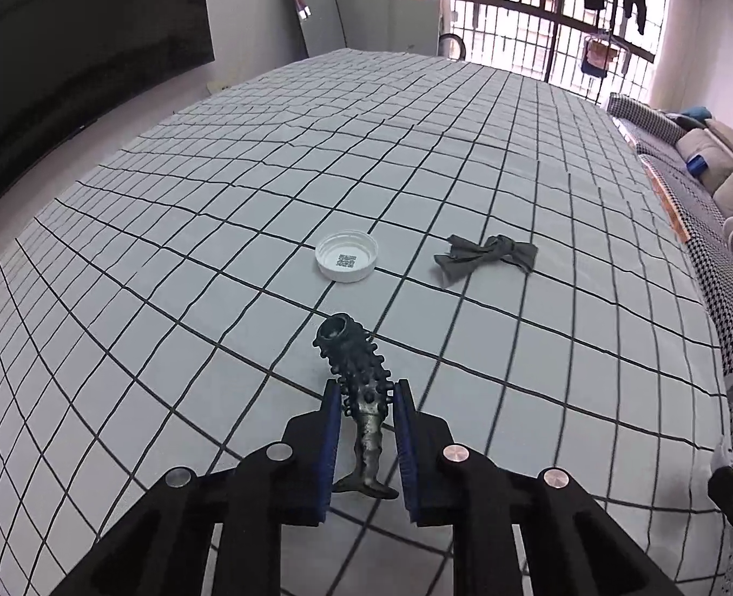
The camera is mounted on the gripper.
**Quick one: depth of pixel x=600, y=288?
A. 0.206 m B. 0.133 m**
A

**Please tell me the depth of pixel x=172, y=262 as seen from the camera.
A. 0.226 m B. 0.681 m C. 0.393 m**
A

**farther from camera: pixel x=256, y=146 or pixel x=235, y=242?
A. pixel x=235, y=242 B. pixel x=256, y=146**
B

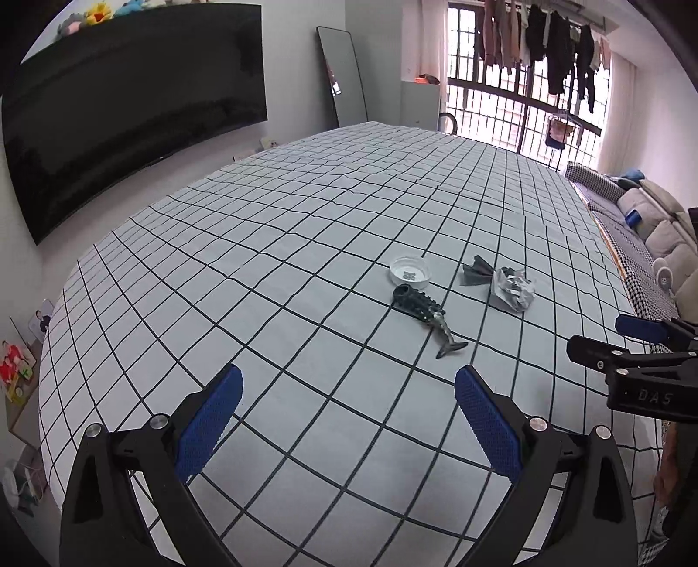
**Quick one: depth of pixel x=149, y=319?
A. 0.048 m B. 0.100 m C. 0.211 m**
C

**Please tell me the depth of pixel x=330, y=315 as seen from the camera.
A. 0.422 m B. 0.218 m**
B

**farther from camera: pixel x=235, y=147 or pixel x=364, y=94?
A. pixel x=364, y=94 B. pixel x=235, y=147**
A

